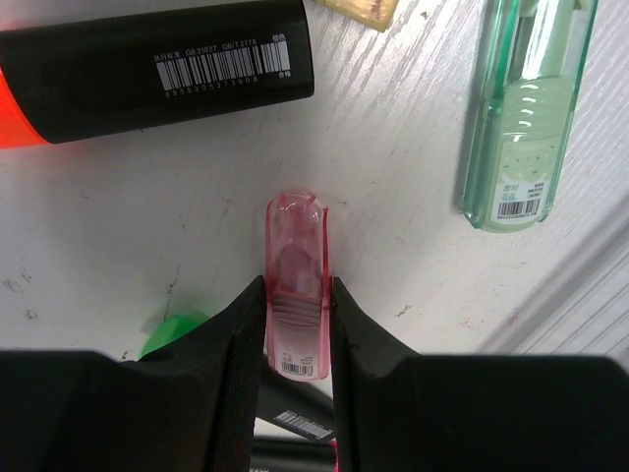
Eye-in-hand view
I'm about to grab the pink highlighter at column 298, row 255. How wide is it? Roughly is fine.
approx. 0.02 m
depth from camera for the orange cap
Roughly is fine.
approx. 0.10 m
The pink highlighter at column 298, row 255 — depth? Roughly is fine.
approx. 0.13 m
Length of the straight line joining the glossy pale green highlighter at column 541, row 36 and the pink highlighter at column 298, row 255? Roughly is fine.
approx. 0.09 m
